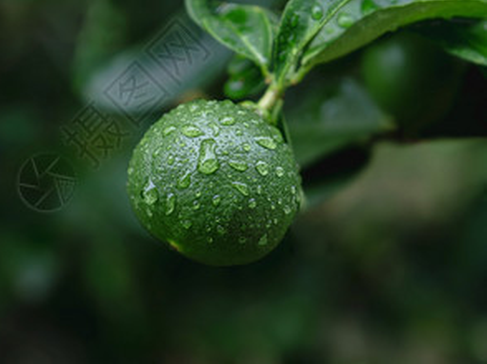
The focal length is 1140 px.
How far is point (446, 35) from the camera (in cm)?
30.4
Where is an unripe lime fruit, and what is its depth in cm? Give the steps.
Position in the image: (214, 182)
Opposite edges: (139, 143), (290, 222)
Apparent size = sqrt((290 - 139)^2 + (222 - 143)^2) = 170 px
Actual size: about 4.1 cm
Depth = focal length * actual size / apparent size = 1140 * 4.1 / 170 = 27.5 cm
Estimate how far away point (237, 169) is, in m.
0.27
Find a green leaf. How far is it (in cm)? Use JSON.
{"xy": [315, 14], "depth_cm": 27.9}
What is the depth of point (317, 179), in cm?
36.6
